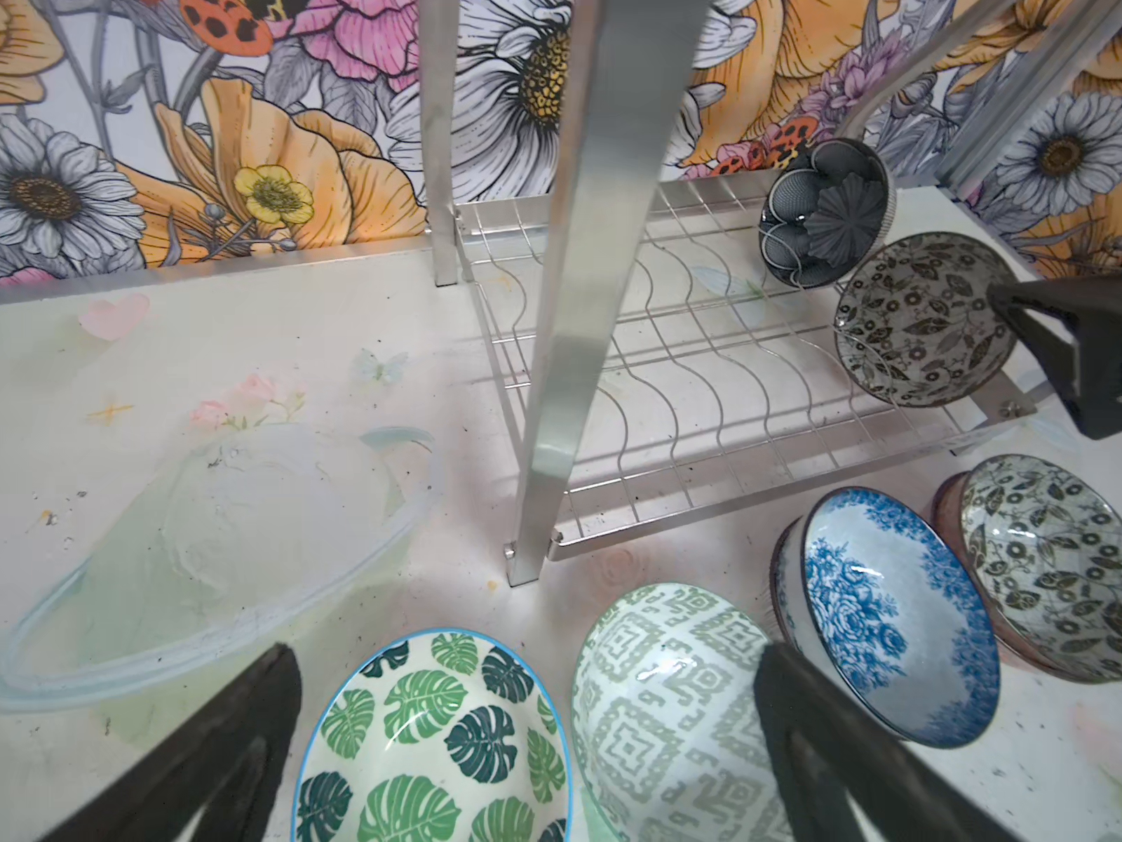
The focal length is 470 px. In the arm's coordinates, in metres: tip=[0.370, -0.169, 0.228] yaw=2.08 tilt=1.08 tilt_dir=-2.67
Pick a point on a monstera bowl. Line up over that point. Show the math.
Monstera bowl: pixel (437, 737)
Where the gripper would land: (500, 733)
Error right in the image ~ -0.034 m
Error up in the image ~ -0.002 m
Image right, in the arm's axes = (cos(yaw), sin(yaw)) = (cos(2.08), sin(2.08)) = (-0.487, 0.873)
Image up, in the arm's axes = (-sin(yaw), cos(yaw)) = (-0.873, -0.487)
Move = error right * image right + error up * image up = -0.034 * (-0.487, 0.873) + (-0.002) * (-0.873, -0.487) = (0.018, -0.029) m
Goal = tip + move = (0.370, -0.169) + (0.018, -0.029) = (0.388, -0.198) m
Length of the move = sqrt(0.018**2 + (-0.029)**2) = 0.034 m
Already lined up (within 0.02 m)? 0.034 >= 0.02, so no
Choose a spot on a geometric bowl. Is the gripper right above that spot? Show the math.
Geometric bowl: pixel (670, 729)
Where the gripper would land: (500, 733)
Error right in the image ~ 0.097 m
Error up in the image ~ 0.001 m
Image right, in the arm's axes = (cos(yaw), sin(yaw)) = (cos(2.08), sin(2.08)) = (-0.487, 0.873)
Image up, in the arm's axes = (-sin(yaw), cos(yaw)) = (-0.873, -0.487)
Move = error right * image right + error up * image up = 0.097 * (-0.487, 0.873) + 0.001 * (-0.873, -0.487) = (-0.048, 0.084) m
Goal = tip + move = (0.370, -0.169) + (-0.048, 0.084) = (0.322, -0.085) m
Length of the move = sqrt((-0.048)**2 + 0.084**2) = 0.097 m
Lined up (within 0.02 m)? 0.097 >= 0.02, so no
